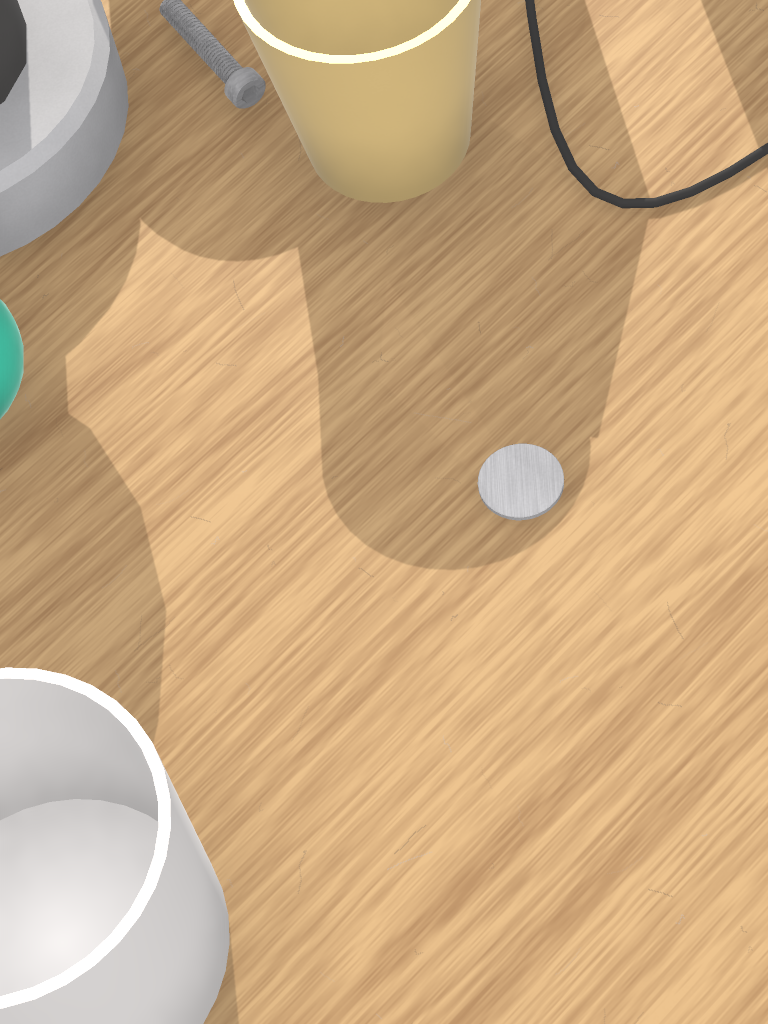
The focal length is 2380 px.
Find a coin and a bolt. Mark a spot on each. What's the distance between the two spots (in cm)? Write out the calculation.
Coin: pixel (521, 481), depth ≈ 67.9 cm
Bolt: pixel (215, 55), depth ≈ 76.5 cm
Difference in the image plane ≈ 16.6 cm
Depth difference = 76.5 − 67.9 = 8.6 cm
Total distance = √(difference in the image plane² + depth difference²) = √(16.6² + 8.6²) = 18.7 cm
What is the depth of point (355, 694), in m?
0.654
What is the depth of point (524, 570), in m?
0.667
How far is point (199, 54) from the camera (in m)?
0.771
